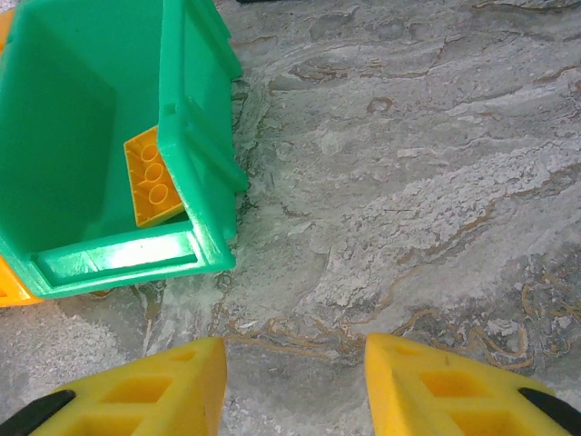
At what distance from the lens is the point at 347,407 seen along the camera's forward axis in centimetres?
16.0

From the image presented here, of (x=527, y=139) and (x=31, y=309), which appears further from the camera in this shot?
(x=31, y=309)

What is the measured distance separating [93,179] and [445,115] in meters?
0.23

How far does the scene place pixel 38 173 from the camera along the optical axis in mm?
206

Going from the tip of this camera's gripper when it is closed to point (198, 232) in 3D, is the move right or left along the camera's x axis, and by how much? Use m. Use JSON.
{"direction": "left", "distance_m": 0.044}

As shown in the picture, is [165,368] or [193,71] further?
[193,71]

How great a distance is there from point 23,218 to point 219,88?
0.436ft

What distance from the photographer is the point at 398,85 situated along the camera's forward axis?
208mm

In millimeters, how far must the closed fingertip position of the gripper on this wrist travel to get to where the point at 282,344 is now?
90

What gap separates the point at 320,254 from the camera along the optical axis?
0.618 ft

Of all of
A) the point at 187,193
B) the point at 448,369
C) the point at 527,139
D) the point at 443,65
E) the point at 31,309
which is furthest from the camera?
the point at 31,309

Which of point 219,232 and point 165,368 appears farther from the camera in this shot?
point 219,232

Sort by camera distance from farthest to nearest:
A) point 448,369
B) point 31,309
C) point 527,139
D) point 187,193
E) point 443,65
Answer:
point 31,309 → point 443,65 → point 527,139 → point 187,193 → point 448,369

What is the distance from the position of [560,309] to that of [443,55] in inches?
5.81

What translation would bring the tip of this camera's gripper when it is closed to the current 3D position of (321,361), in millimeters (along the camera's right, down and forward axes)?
(13, 33, 77)

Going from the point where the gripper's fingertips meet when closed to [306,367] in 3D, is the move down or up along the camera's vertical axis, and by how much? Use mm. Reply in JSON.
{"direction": "down", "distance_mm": 37}

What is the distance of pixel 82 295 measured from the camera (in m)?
0.23

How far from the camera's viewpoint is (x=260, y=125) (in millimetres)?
231

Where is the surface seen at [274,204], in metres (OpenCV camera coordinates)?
(-0.010, -0.008, 0.207)

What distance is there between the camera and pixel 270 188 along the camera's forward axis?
0.695ft

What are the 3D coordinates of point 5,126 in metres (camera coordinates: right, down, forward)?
(-0.157, -0.050, 0.193)

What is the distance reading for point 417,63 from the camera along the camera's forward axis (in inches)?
8.25

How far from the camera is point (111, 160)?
0.26 metres

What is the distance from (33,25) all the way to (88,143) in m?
0.08

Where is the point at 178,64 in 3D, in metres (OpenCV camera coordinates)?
(-0.052, -0.070, 0.161)

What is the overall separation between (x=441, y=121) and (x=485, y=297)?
3.74 inches

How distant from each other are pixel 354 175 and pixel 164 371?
0.494 feet
